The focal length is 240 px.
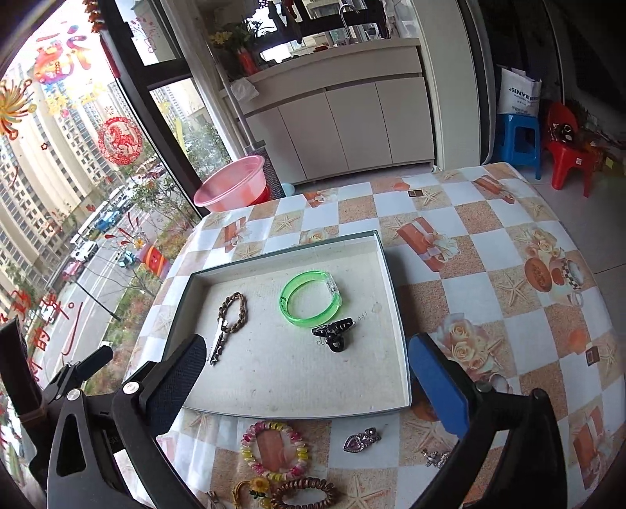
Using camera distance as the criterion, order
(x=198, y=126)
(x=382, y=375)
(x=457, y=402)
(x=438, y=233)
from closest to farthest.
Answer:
(x=457, y=402)
(x=382, y=375)
(x=438, y=233)
(x=198, y=126)

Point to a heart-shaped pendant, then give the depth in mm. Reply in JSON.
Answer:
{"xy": [361, 441], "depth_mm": 168}

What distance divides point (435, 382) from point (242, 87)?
149.5 centimetres

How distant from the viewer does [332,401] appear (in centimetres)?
20.5

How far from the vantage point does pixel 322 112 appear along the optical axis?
3.854ft

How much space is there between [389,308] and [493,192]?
0.291 meters

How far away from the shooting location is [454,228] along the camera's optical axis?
0.292 metres

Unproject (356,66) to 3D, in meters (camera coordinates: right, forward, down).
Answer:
(0.262, 0.923, -1.063)

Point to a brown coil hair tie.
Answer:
[303,494]

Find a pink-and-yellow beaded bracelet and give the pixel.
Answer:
[274,446]

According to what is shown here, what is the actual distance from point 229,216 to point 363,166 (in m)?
1.183

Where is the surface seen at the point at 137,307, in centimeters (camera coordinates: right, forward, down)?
(-70.5, 81.3, 16.9)

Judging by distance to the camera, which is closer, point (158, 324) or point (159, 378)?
point (159, 378)

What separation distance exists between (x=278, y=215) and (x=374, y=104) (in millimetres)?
1120

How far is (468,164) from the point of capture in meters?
1.118

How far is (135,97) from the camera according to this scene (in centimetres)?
69.4

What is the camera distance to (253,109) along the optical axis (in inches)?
46.41

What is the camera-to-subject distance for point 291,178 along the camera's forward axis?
1566 mm

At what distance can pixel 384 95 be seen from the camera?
1030 millimetres

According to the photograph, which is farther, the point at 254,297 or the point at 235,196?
the point at 235,196
